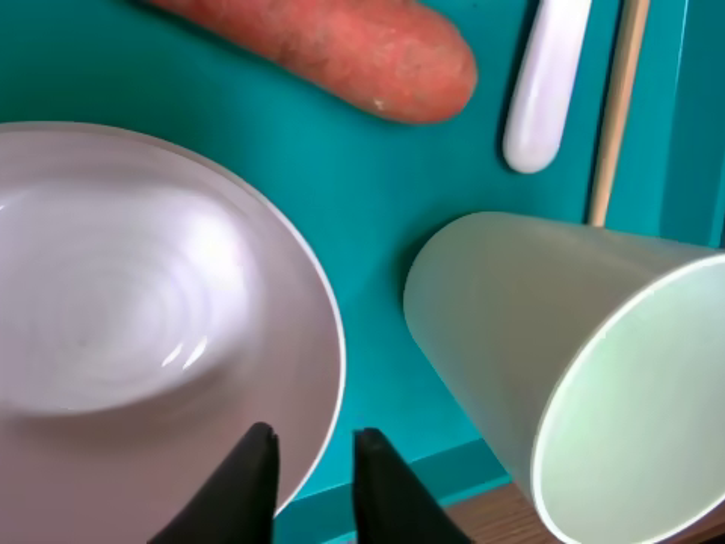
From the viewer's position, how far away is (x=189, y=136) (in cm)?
13.6

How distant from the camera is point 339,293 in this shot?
0.171 m

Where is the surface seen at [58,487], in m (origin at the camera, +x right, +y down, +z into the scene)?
(-0.086, 0.061, 0.130)

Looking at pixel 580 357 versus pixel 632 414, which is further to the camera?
pixel 632 414

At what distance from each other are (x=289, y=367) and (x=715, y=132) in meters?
0.180

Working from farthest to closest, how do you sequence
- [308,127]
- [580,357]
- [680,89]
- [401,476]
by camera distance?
[680,89]
[308,127]
[580,357]
[401,476]

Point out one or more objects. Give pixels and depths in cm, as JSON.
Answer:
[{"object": "white bowl", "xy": [91, 287], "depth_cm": 13.6}]

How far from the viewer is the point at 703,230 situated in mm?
207

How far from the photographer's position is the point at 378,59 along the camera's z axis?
12.1 centimetres

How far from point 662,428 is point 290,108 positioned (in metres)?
0.136

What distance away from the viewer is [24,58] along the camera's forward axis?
11.6cm

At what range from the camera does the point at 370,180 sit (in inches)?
6.34

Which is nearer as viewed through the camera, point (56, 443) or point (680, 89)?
point (56, 443)

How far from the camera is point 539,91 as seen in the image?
0.165 m

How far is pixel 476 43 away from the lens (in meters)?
0.159

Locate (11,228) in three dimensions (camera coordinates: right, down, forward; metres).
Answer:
(-0.094, -0.012, 0.123)

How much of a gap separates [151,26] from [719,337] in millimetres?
166

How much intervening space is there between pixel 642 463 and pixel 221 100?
5.94 inches
